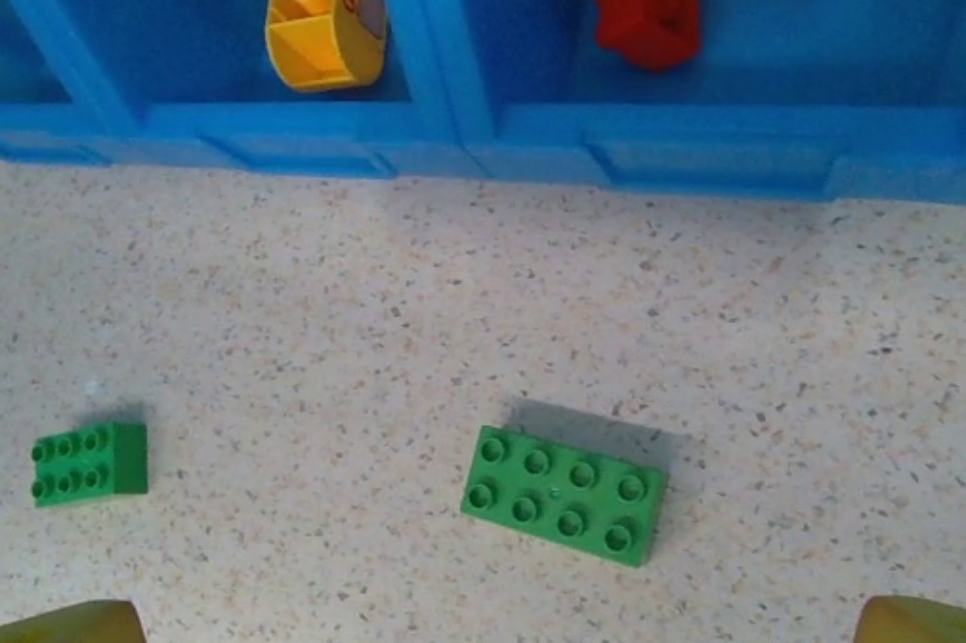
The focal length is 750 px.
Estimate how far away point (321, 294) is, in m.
0.317
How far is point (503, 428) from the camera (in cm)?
25.8
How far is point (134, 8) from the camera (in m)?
0.283
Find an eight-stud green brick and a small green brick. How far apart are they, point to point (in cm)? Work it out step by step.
Eight-stud green brick: pixel (562, 495), depth ~ 24.5 cm
Small green brick: pixel (88, 464), depth ~ 32.4 cm
Gap across the image ~ 19.8 cm
Depth gap = 32.4 - 24.5 = 7.9 cm
Total distance = sqrt(gap across the image**2 + depth gap**2) = sqrt(19.8**2 + 7.9**2) = 21.3 cm
